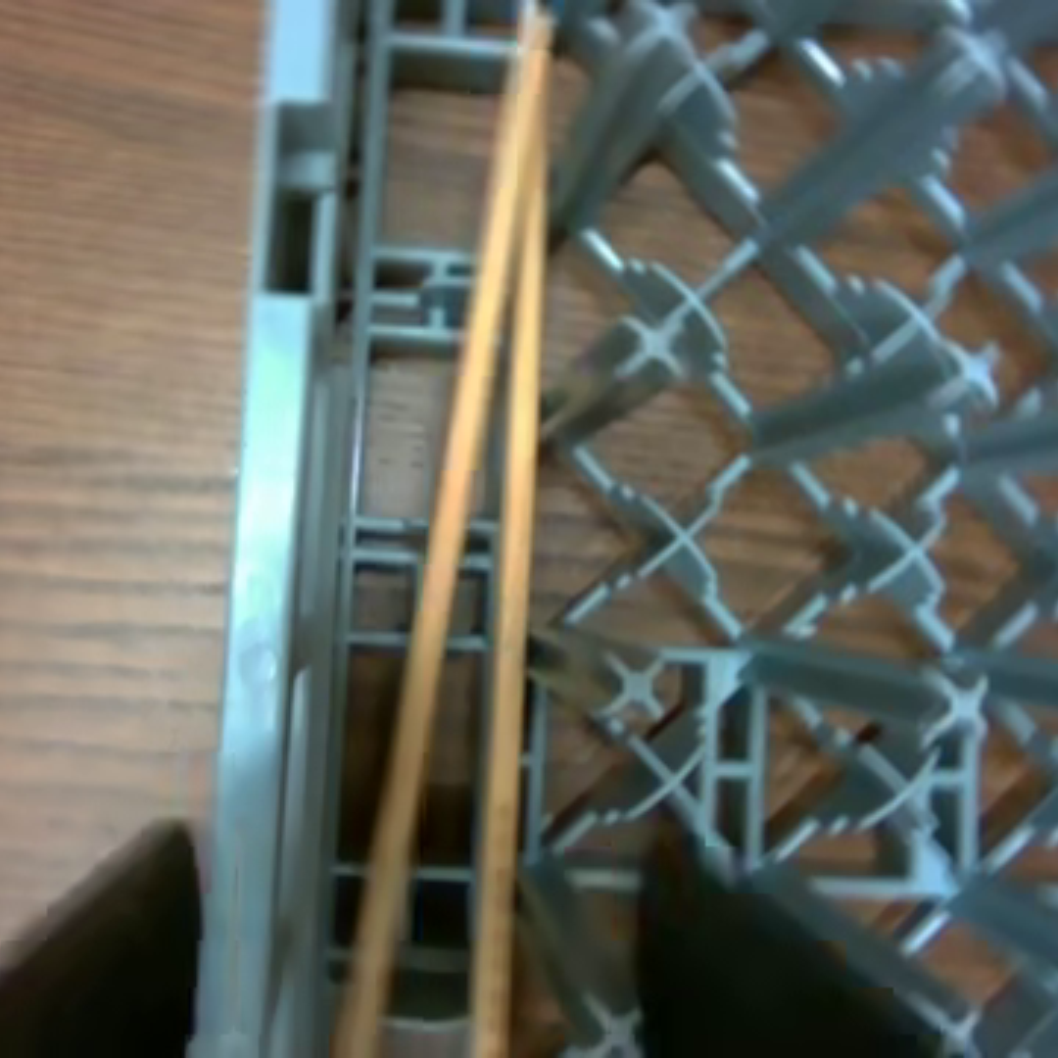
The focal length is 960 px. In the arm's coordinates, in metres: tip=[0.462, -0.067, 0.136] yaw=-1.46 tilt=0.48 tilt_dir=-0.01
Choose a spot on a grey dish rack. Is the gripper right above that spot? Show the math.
Grey dish rack: at (894, 383)
Going straight down, the gripper lands at: (379, 698)
Gap right in the image ≈ 0.089 m
Gap up in the image ≈ 0.065 m
Image right, in the arm's axes = (cos(yaw), sin(yaw)) = (cos(-1.46), sin(-1.46)) = (0.111, -0.994)
Image up, in the arm's axes = (-sin(yaw), cos(yaw)) = (0.994, 0.111)
Move = gap right · image right + gap up · image up = 0.089 · (0.111, -0.994) + 0.065 · (0.994, 0.111) = (0.074, -0.081) m
Goal = tip + move = (0.462, -0.067) + (0.074, -0.081) = (0.536, -0.148) m
Distance to move = √(0.074² + (-0.081)²) = 0.110 m
Lined up (within 0.02 m)? 0.110 ≥ 0.02, so no
